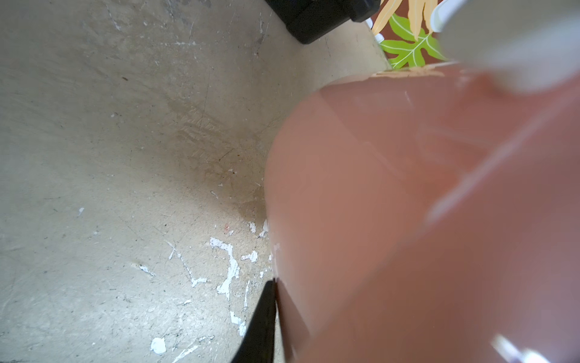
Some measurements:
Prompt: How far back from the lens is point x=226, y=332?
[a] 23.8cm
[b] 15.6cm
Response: [a] 23.8cm

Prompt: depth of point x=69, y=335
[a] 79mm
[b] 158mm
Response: [b] 158mm

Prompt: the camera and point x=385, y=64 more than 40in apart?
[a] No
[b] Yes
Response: [a] No

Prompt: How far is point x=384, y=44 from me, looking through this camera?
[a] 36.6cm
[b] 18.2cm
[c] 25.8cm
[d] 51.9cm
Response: [d] 51.9cm

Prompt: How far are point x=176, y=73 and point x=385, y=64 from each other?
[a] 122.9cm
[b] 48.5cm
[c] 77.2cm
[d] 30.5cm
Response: [b] 48.5cm

